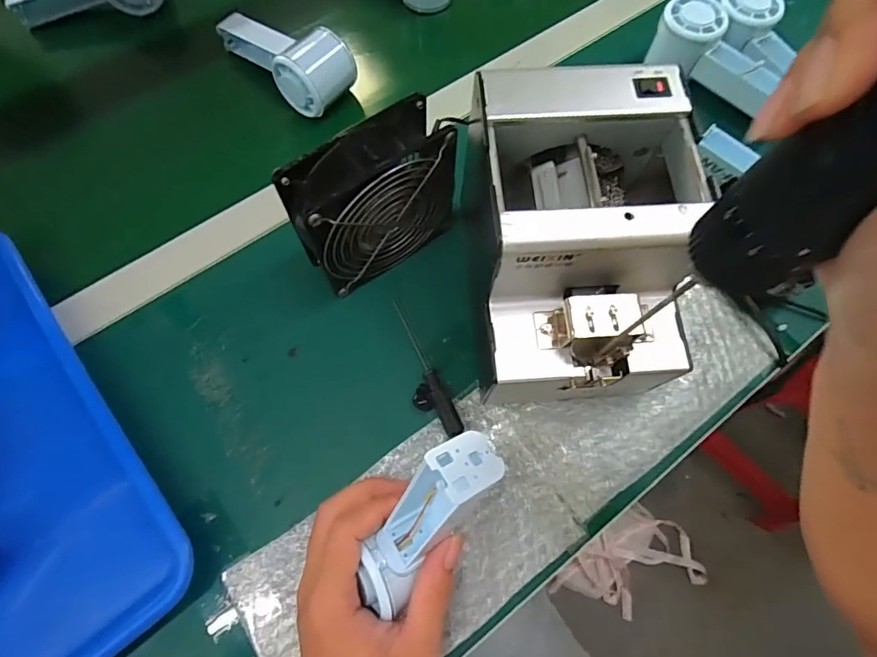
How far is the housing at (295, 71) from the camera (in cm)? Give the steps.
Edge pixels: (233, 12), (334, 101)
Physical span parallel to the image plane ~ 12.8 cm
Span in pixels = sqrt((334 - 233)**2 + (101 - 12)**2) = 135 px
Focal length ~ 480 px
Distance from the camera = focal length * physical span / span in pixels = 480 * 12.8 / 135 = 45.5 cm
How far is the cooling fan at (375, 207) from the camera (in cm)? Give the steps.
Edge pixels: (293, 228), (456, 131)
Physical span parallel to the image plane ~ 14.1 cm
Span in pixels = sqrt((456 - 293)**2 + (228 - 131)**2) = 190 px
Distance from the camera = focal length * physical span / span in pixels = 480 * 14.1 / 190 = 35.6 cm
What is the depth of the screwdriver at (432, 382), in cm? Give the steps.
Edge pixels: (394, 306), (464, 431)
Physical span parallel to the image plane ~ 10.9 cm
Span in pixels = sqrt((464 - 394)**2 + (431 - 306)**2) = 143 px
Distance from the camera = focal length * physical span / span in pixels = 480 * 10.9 / 143 = 36.6 cm
